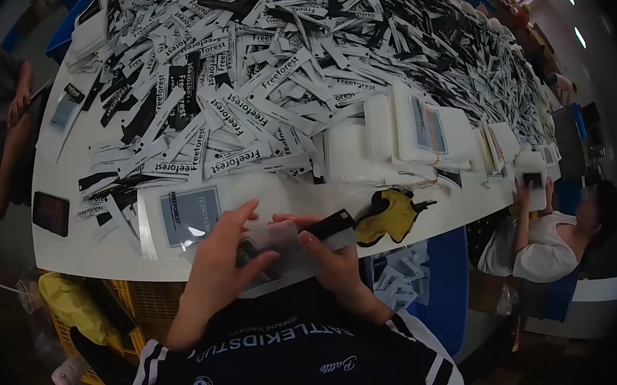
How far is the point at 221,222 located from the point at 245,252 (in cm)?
6.7

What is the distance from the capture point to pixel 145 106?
0.301m

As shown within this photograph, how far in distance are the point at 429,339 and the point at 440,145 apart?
0.321m

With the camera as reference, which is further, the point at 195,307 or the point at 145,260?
the point at 145,260

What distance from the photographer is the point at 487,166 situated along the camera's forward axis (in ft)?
1.195

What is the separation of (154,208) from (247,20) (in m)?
0.391

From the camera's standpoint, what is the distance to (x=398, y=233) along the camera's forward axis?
0.415 m

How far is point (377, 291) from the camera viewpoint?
2.571 ft

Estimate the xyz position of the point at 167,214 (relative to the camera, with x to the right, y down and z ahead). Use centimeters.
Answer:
(-22.8, 3.9, 31.5)

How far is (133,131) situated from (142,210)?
0.468 ft

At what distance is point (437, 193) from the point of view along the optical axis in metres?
0.475

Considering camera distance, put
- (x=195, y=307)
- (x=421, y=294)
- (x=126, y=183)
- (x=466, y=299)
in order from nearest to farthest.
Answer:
(x=195, y=307) < (x=126, y=183) < (x=466, y=299) < (x=421, y=294)

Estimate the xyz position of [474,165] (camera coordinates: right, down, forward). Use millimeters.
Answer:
(360, -53, 387)

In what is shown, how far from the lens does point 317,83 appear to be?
1.186 ft

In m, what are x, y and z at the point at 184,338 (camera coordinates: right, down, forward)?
(-0.162, 0.199, 0.221)

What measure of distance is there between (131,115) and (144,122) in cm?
4.3

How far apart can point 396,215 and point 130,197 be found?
1.604 feet

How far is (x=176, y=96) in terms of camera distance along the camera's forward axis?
305mm

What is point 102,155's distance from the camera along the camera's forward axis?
0.965 feet

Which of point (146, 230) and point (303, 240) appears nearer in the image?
point (303, 240)

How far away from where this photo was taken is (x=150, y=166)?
305 mm

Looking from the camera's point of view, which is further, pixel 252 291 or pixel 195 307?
pixel 252 291

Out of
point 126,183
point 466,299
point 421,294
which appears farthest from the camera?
point 421,294
